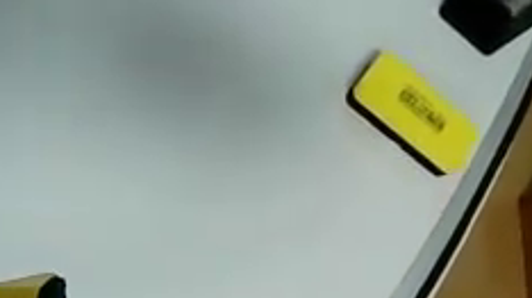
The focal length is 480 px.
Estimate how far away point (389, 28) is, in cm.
43.5
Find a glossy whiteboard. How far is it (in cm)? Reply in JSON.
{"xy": [80, 62], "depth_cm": 32.0}
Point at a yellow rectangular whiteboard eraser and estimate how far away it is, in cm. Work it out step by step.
Position in the image: (394, 96)
Edges: (365, 73), (468, 159)
Size in pixels = √((468 − 365)² + (159 − 73)²) = 134 px
Actual size ≈ 11.2 cm
Depth = focal length × actual size ÷ size in pixels = 480 × 11.2 ÷ 134 = 40.1 cm
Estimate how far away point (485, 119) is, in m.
0.44
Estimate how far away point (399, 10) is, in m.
0.45
